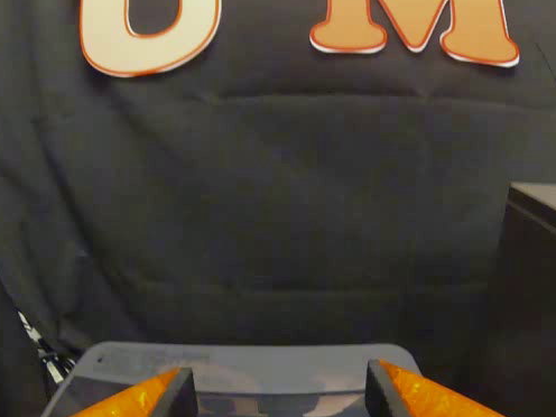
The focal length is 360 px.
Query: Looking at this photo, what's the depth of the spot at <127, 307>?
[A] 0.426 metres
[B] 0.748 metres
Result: B
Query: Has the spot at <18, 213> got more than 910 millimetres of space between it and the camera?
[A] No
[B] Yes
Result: A
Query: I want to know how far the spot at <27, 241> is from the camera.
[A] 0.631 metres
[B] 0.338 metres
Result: A
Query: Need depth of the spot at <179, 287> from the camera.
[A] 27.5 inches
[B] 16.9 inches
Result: A
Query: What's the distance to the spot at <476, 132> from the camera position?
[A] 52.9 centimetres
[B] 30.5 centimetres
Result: A
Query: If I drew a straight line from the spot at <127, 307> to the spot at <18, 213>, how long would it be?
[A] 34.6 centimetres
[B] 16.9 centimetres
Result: A
